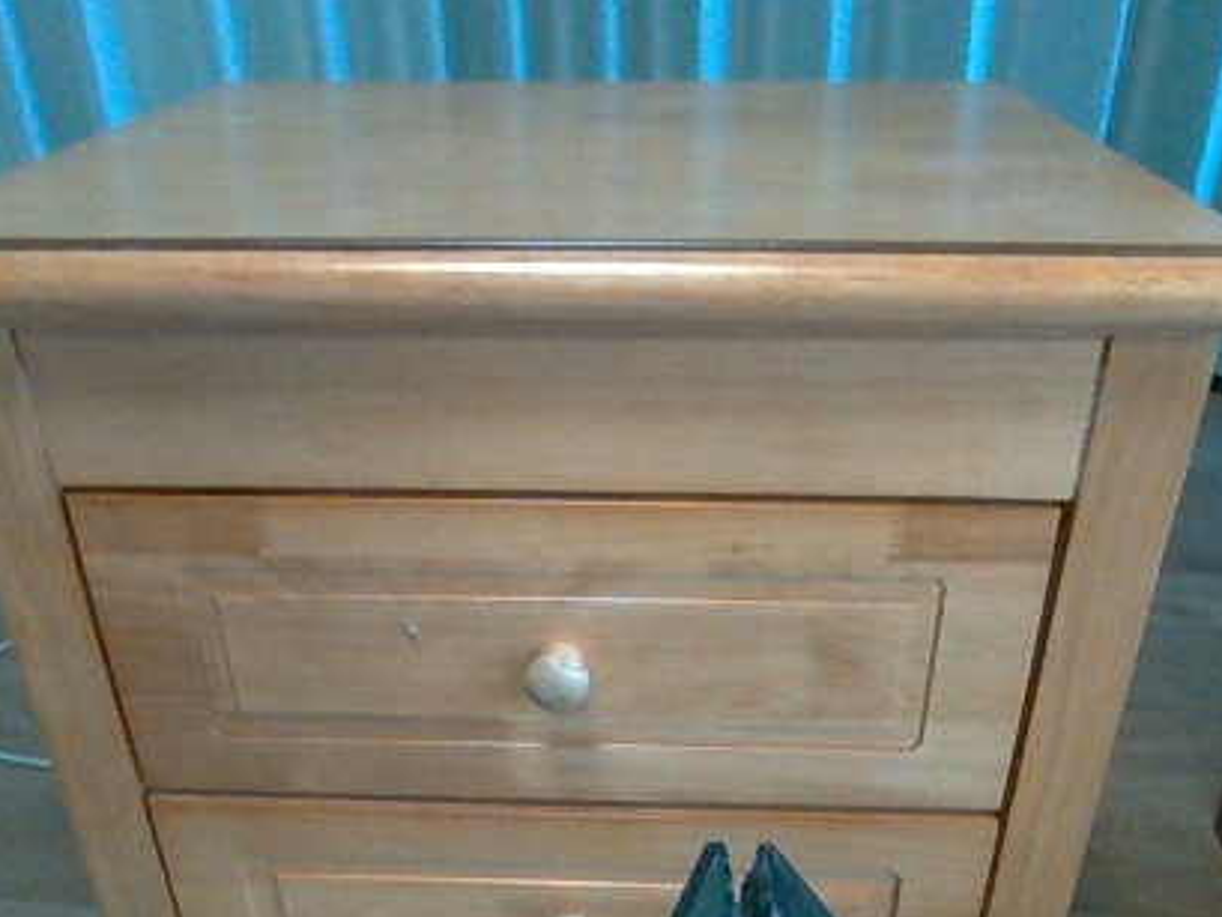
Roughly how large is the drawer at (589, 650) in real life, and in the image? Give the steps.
True span: about 36.5 cm
Edge pixels: (106, 643), (1029, 658)
Span in the image = sqrt((1029 - 106)^2 + (658 - 643)^2) = 923 px
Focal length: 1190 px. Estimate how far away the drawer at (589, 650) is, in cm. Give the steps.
Distance from the camera = focal length * true span / span in the image = 1190 * 36.5 / 923 = 47.1 cm
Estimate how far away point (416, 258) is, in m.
0.379
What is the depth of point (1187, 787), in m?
0.903
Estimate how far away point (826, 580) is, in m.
0.446
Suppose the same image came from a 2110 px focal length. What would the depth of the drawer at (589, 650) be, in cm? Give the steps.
Distance from the camera = focal length * true span / span in the image = 2110 * 36.5 / 923 = 83.4 cm
